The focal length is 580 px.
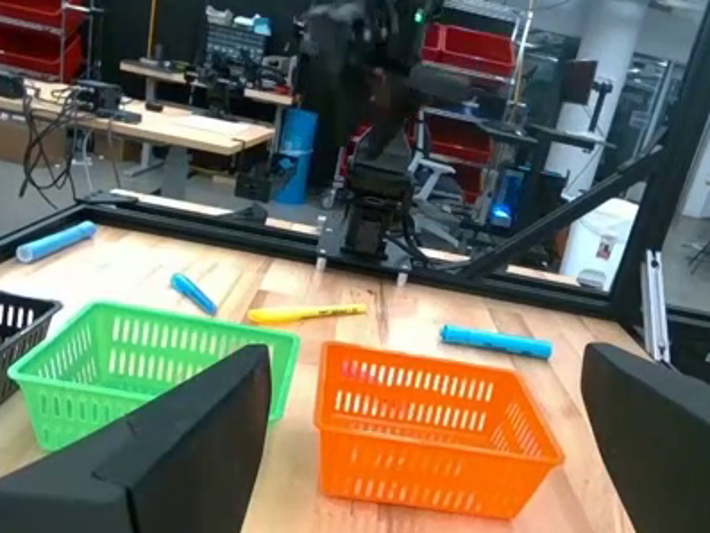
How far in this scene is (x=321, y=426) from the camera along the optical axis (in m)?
0.334

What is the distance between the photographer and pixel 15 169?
3.570 metres

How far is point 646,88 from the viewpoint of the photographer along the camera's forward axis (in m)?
4.009

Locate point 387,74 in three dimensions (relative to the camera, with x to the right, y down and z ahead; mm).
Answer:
(30, -175, 530)

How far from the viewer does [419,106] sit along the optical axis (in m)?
0.548

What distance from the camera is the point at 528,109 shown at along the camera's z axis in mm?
3873

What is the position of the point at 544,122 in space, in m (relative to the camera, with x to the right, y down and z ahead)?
(1.290, -0.978, 3.886)

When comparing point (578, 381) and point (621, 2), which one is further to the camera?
point (621, 2)

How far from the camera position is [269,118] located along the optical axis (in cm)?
357.7

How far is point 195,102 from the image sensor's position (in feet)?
11.104

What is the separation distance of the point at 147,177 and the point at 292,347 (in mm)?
3132

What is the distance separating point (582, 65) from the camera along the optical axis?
3687 millimetres

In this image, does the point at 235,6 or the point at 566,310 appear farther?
the point at 235,6

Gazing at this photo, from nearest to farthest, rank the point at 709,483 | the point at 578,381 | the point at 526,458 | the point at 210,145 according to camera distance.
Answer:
the point at 709,483, the point at 526,458, the point at 578,381, the point at 210,145

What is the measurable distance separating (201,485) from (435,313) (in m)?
0.622

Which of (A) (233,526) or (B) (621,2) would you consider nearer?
(A) (233,526)

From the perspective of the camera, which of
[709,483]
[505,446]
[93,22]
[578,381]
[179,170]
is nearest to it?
[709,483]

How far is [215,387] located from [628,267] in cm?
76.5

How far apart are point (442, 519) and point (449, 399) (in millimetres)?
104

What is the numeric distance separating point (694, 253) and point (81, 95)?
3634mm

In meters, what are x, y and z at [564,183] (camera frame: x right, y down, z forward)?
(1.409, -0.558, 3.836)

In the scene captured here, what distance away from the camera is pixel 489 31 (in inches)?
151.38

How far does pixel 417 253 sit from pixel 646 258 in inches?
11.70
